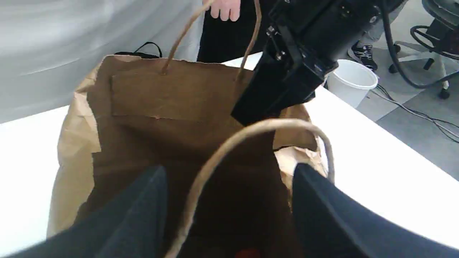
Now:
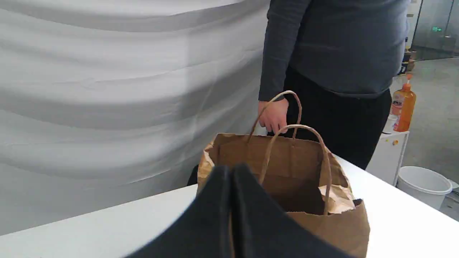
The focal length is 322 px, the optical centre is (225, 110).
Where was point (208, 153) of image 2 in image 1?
[86, 95]
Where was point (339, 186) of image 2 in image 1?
[305, 150]
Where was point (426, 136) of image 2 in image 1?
hidden
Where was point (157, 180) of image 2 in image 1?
[62, 74]
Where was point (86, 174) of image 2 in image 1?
out of view
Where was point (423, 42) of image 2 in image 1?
out of view
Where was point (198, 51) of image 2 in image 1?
out of view
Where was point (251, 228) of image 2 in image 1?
on the gripper
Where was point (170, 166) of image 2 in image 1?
[78, 57]
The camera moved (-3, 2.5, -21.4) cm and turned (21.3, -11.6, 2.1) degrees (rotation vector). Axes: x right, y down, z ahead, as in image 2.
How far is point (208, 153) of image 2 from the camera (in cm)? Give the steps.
Match in image 1: (86, 95)
Lens distortion: small
Corrected for the turn = (86, 95) rotated by (-21.3, 11.6, -2.1) degrees = (155, 220)
Parallax in y = 220 - 153 = 67 px
Pixels from centre = 220 - 110 = 110 px
Depth = (focal length · move down - pixels from centre · move ahead) / parallax = (322 · 2.5 - 110 · (-21.4)) / 67 = (805 - (-2354)) / 67 = 3159 / 67 = 47.1 cm
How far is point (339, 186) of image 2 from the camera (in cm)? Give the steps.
Match in image 1: (305, 150)
Lens distortion: small
Corrected for the turn = (305, 150) rotated by (-21.3, 11.6, -2.1) degrees = (400, 289)
Parallax in y = 289 - 186 = 103 px
Pixels from centre = 289 - 110 = 179 px
Depth = (focal length · move down - pixels from centre · move ahead) / parallax = (322 · 2.5 - 179 · (-21.4)) / 103 = (805 - (-3830.6)) / 103 = 4635.6 / 103 = 45.0 cm
